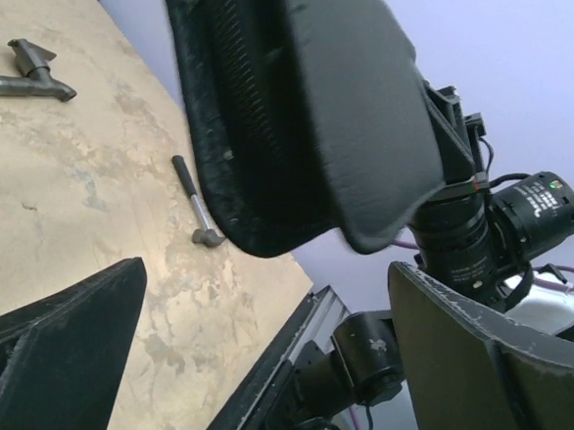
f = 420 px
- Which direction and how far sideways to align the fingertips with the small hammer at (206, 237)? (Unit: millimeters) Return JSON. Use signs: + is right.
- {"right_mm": -97}
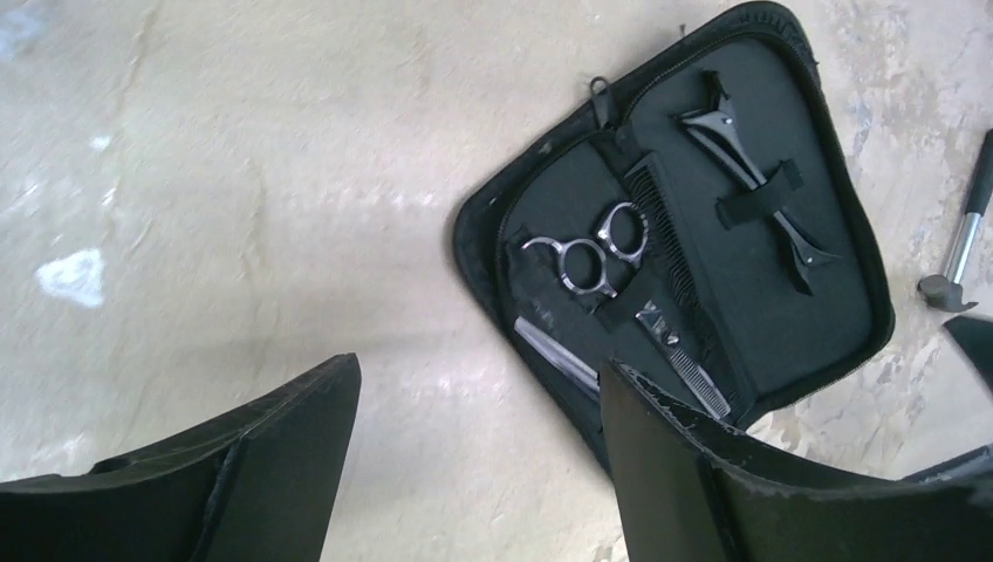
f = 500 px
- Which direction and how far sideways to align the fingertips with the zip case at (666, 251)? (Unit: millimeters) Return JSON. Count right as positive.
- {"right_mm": 90}
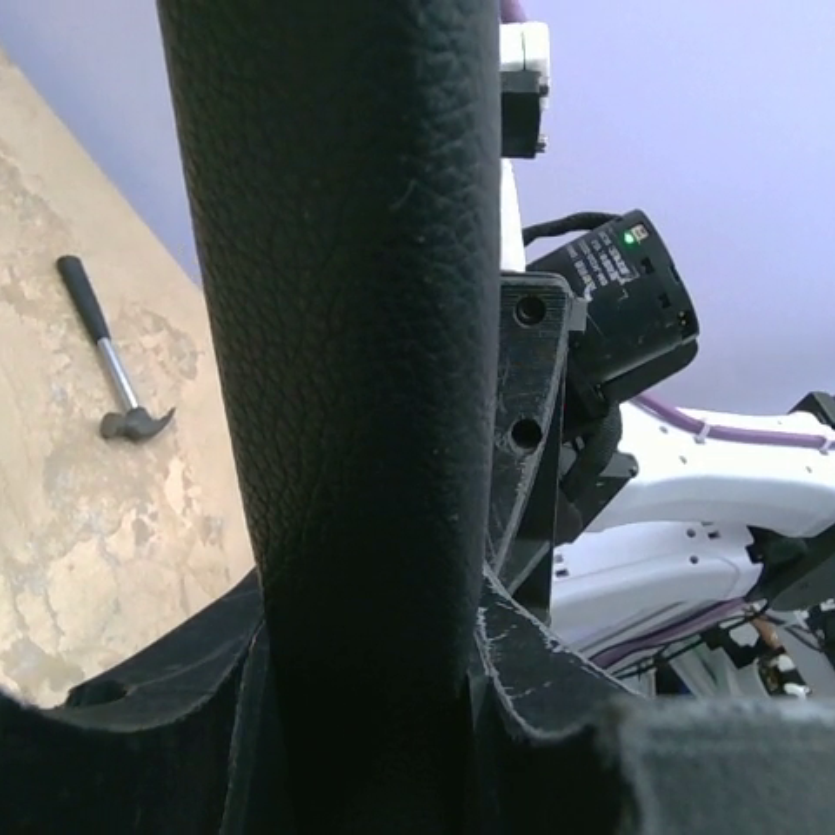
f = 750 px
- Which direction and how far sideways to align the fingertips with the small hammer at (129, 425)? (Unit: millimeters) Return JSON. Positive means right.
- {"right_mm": -204}
